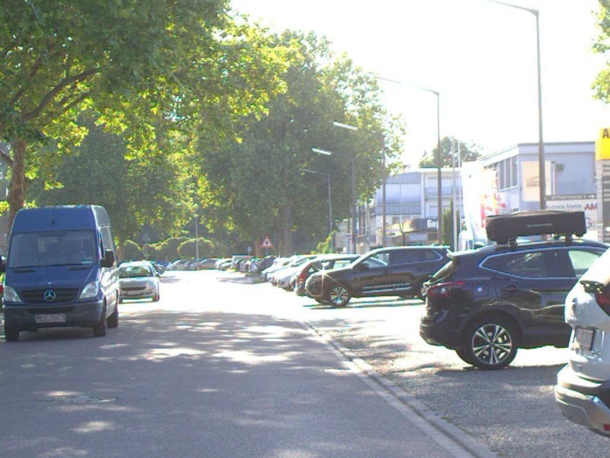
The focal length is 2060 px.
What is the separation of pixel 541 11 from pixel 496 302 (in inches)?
1341

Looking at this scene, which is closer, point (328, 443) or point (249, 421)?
point (328, 443)

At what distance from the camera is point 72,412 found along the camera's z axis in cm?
1906

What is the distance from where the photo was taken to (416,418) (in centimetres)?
1894

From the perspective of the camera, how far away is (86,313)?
39.5m

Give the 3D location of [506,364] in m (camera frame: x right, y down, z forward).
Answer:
(2.54, 1.69, 25.98)

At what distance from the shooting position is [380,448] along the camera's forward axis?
15.4 m

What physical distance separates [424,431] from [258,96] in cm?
4810

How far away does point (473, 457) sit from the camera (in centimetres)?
1474

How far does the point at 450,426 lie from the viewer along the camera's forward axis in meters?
17.9

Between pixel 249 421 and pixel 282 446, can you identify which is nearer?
pixel 282 446

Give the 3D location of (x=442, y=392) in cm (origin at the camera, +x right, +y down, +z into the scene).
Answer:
(146, 173, 2183)

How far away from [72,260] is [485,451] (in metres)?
25.7

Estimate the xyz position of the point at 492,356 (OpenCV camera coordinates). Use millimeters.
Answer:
(2359, 1598, 25956)

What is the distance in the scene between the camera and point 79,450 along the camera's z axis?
49.3 feet

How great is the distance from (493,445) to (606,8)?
59.4m

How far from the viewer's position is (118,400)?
2084 centimetres

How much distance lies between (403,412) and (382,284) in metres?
41.2

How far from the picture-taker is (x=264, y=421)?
1834 cm

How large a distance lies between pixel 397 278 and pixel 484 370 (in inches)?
1376
